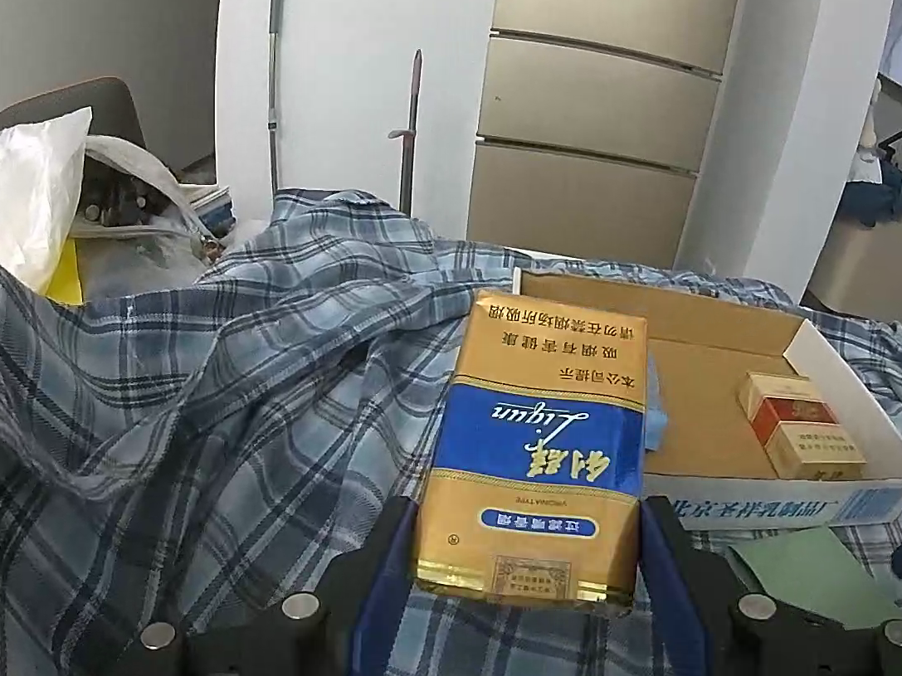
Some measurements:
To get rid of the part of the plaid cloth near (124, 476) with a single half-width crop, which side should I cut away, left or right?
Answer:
left
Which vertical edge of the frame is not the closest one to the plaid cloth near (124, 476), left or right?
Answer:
right
